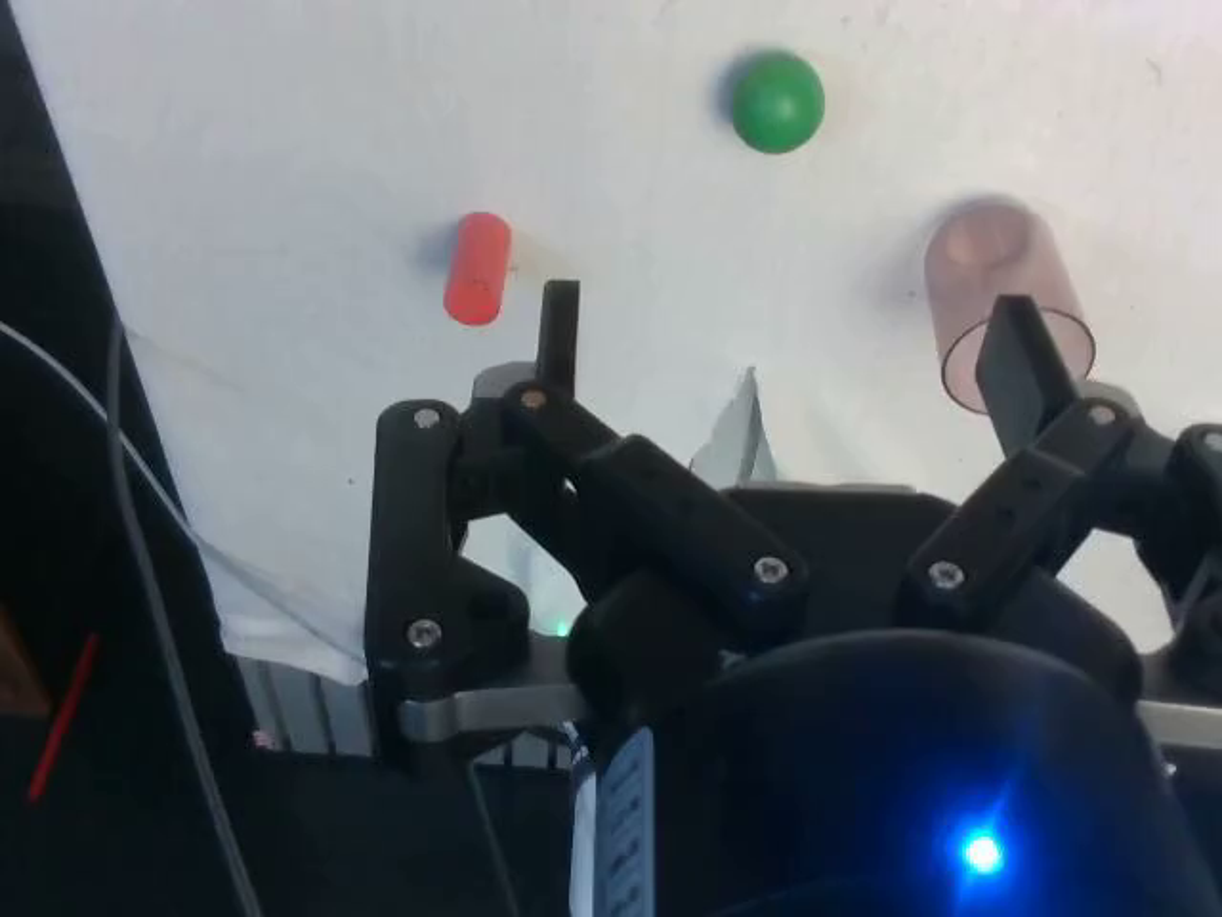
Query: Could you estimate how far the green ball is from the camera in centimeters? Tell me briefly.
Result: I'd say 51.8 centimetres.
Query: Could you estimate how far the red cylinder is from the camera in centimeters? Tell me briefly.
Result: I'd say 58.3 centimetres.
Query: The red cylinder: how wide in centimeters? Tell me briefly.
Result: 3.0 centimetres or so.
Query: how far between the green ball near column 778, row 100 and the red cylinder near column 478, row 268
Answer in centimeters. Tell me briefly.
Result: They're about 16.7 centimetres apart.
